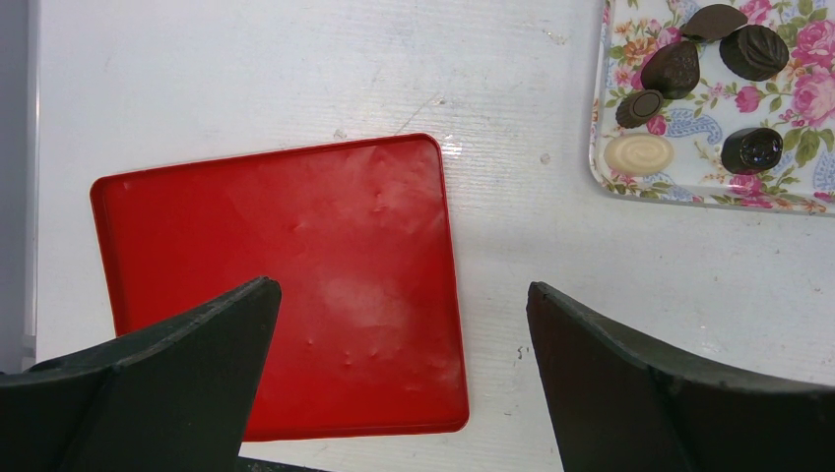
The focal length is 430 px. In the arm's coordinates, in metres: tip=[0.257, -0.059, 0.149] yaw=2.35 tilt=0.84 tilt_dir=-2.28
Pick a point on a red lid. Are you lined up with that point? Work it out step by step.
Red lid: pixel (323, 216)
Going straight down, the gripper lands at: (428, 255)
Gap right in the image ≈ -0.073 m
Gap up in the image ≈ 0.026 m
Image right, in the arm's axes = (cos(yaw), sin(yaw)) = (cos(2.35), sin(2.35)) = (-0.703, 0.711)
Image up, in the arm's axes = (-sin(yaw), cos(yaw)) = (-0.711, -0.703)
Move = gap right × image right + gap up × image up = -0.073 × (-0.703, 0.711) + 0.026 × (-0.711, -0.703) = (0.033, -0.070) m
Target = tip + move = (0.257, -0.059) + (0.033, -0.070) = (0.290, -0.129) m
Length of the move = √(0.033² + (-0.070)²) = 0.077 m
Lined up (within 0.02 m)? 0.077 ≥ 0.02, so no
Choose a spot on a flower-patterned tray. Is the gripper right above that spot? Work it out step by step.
Flower-patterned tray: pixel (787, 103)
Going straight down, the gripper lands at: (428, 255)
Gap right in the image ≈ 0.217 m
Gap up in the image ≈ 0.098 m
Image right, in the arm's axes = (cos(yaw), sin(yaw)) = (cos(2.35), sin(2.35)) = (-0.703, 0.711)
Image up, in the arm's axes = (-sin(yaw), cos(yaw)) = (-0.711, -0.703)
Move = gap right × image right + gap up × image up = 0.217 × (-0.703, 0.711) + 0.098 × (-0.711, -0.703) = (-0.222, 0.085) m
Target = tip + move = (0.257, -0.059) + (-0.222, 0.085) = (0.035, 0.026) m
Length of the move = √((-0.222)² + 0.085²) = 0.238 m
Lined up (within 0.02 m)? 0.238 ≥ 0.02, so no
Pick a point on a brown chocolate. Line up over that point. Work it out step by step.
Brown chocolate: pixel (639, 107)
Going straight down, the gripper lands at: (428, 255)
Gap right in the image ≈ 0.126 m
Gap up in the image ≈ 0.092 m
Image right, in the arm's axes = (cos(yaw), sin(yaw)) = (cos(2.35), sin(2.35)) = (-0.703, 0.711)
Image up, in the arm's axes = (-sin(yaw), cos(yaw)) = (-0.711, -0.703)
Move = gap right × image right + gap up × image up = 0.126 × (-0.703, 0.711) + 0.092 × (-0.711, -0.703) = (-0.154, 0.025) m
Target = tip + move = (0.257, -0.059) + (-0.154, 0.025) = (0.103, -0.034) m
Length of the move = √((-0.154)² + 0.025²) = 0.156 m
Lined up before the move (within 0.02 m)? 0.156 ≥ 0.02, so no
